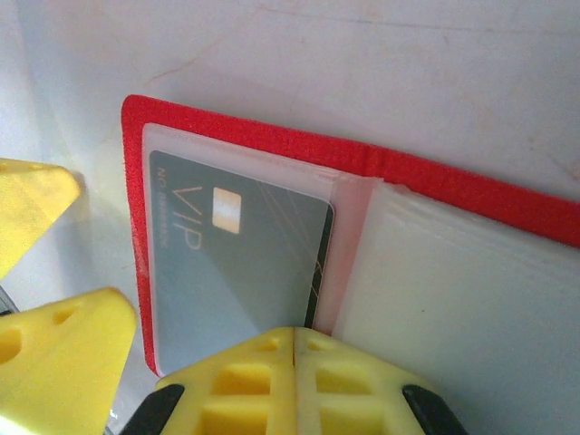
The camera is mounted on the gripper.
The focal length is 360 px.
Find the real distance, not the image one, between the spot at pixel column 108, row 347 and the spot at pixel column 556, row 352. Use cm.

9.9 centimeters

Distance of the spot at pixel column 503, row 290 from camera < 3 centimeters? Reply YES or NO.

NO

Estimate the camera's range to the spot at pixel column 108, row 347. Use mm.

92 millimeters

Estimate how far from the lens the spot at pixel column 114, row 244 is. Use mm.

167 millimeters

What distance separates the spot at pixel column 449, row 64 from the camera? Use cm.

6.1 centimeters

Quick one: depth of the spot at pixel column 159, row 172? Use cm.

9.7 centimeters

